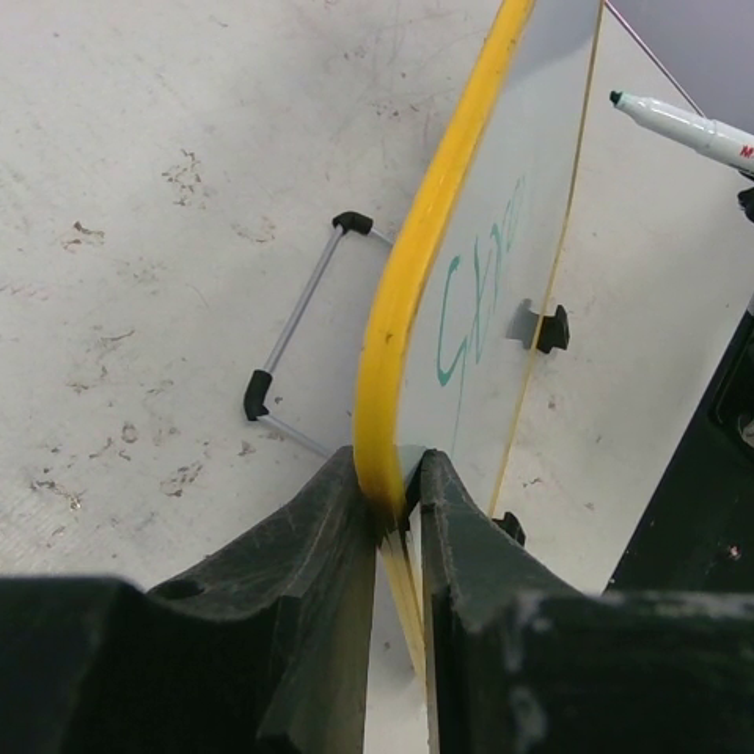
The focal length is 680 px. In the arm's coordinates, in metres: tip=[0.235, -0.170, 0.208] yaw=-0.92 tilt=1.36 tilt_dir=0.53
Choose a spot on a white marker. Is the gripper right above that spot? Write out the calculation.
White marker: at (706, 134)
Spot straight below the gripper: (393, 462)
Error right in the image ≈ 0.079 m
Error up in the image ≈ 0.102 m
Image right, in the arm's axes = (cos(yaw), sin(yaw)) = (cos(-0.92), sin(-0.92)) = (0.606, -0.796)
Image up, in the arm's axes = (-sin(yaw), cos(yaw)) = (0.796, 0.606)
Move = error right · image right + error up · image up = 0.079 · (0.606, -0.796) + 0.102 · (0.796, 0.606) = (0.129, -0.001) m
Goal = tip + move = (0.235, -0.170) + (0.129, -0.001) = (0.364, -0.171) m
Distance to move = √(0.129² + (-0.001)²) = 0.129 m
Lined up (within 0.02 m)? 0.129 ≥ 0.02, so no
